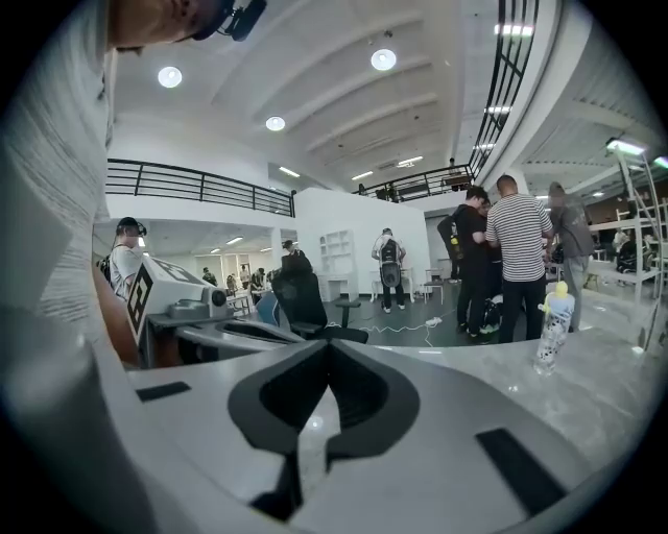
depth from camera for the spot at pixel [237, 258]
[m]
6.25 meters
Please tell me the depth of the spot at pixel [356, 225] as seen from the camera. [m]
4.10 meters
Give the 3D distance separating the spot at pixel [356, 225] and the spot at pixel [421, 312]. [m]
2.63 meters
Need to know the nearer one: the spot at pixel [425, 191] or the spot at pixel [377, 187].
The spot at pixel [425, 191]
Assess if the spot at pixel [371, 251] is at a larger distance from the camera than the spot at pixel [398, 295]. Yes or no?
Yes
